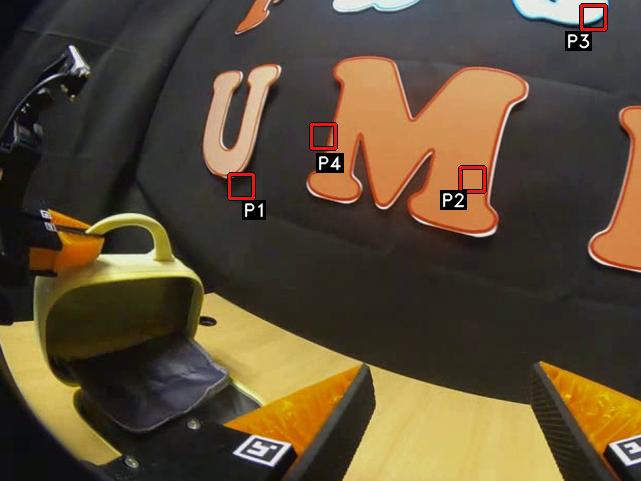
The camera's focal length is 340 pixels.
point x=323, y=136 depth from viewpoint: 24.4 in
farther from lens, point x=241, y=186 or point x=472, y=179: point x=241, y=186
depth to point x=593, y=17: 11.9 in
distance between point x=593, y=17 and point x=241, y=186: 32.3 in
